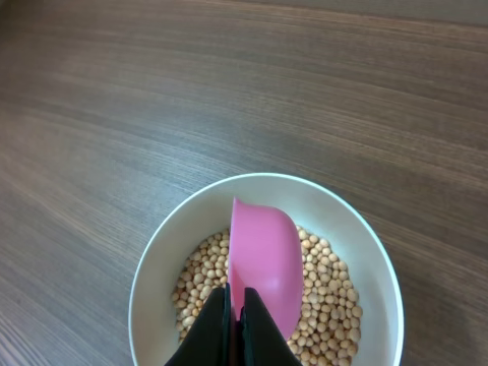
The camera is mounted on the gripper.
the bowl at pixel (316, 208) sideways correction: Right: 5.5 cm
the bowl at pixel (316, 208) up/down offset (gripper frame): Down: 4.1 cm
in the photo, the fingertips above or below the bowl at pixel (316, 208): Below
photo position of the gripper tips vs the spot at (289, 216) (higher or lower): Lower
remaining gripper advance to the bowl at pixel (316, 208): 12.9 cm
